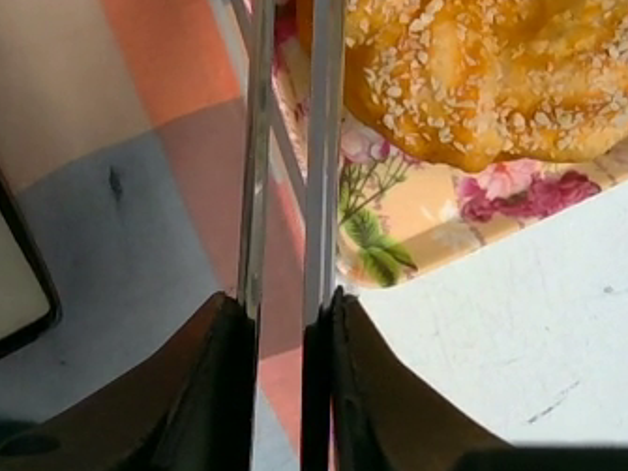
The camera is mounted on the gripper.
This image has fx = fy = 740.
Tell me the distance from the viewpoint to the spot at (493, 143). Measure in m.
=> 0.212 m.
The spot at (563, 265) — depth (m)?
=> 0.342 m.
Which of the spot at (180, 256) and the spot at (351, 421) is the camera farther from?
=> The spot at (180, 256).
Please report the distance between the lens and the spot at (351, 284). Measure in m.
=> 0.303 m.
Which is farther away in this picture, the spot at (64, 244) or the spot at (445, 0)?
=> The spot at (64, 244).
For the log: distance between the spot at (445, 0) and the spot at (351, 284) (m)?
=> 0.132 m.
Please give distance of the spot at (351, 421) from the spot at (493, 143). Measure in m.
=> 0.142 m.
